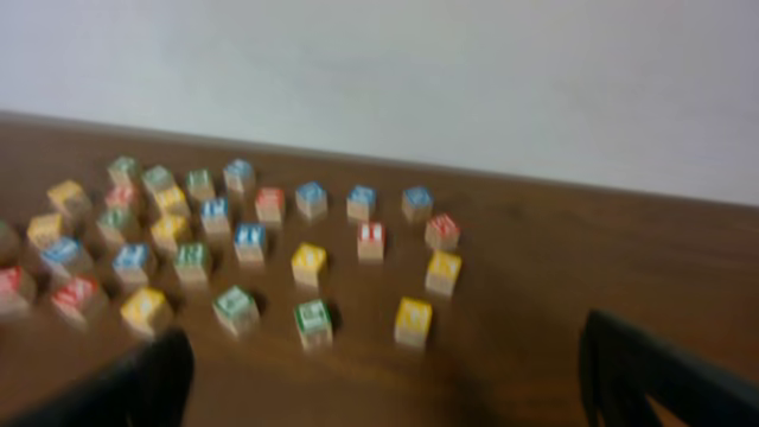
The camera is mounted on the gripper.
**Give me the width of the yellow block near x=415, y=310, please.
[A] 3.1 cm
[B] 6.2 cm**
[A] 3.1 cm

**How far is the yellow block near x=415, y=310 from the red-lettered cube near x=444, y=231?
[A] 110.1 cm
[B] 24.2 cm
[C] 11.4 cm
[D] 51.6 cm**
[C] 11.4 cm

**Tell me if the yellow cube near x=310, y=259 is wider than 9 cm.
[A] No
[B] Yes**
[A] No

